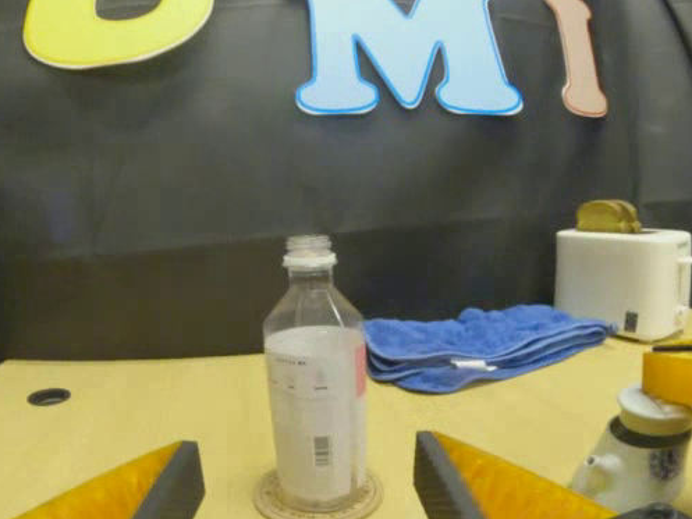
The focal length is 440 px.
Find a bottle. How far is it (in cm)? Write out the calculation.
Position in the image: (315, 345)
Edge pixels: (267, 376), (365, 370)
Apparent span = sqrt((365 - 267)^2 + (376 - 370)^2) = 98 px
True span ≈ 5.9 cm
Depth = focal length * true span / apparent span = 440 * 5.9 / 98 = 26.5 cm
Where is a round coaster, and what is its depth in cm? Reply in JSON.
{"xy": [290, 516], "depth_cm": 26.0}
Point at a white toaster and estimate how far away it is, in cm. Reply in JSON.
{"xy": [618, 269], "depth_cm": 53.5}
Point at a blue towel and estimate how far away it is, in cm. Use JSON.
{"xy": [433, 356], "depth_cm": 50.1}
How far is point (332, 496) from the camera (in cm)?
26.3
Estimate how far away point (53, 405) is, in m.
0.454
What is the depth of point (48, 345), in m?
0.583
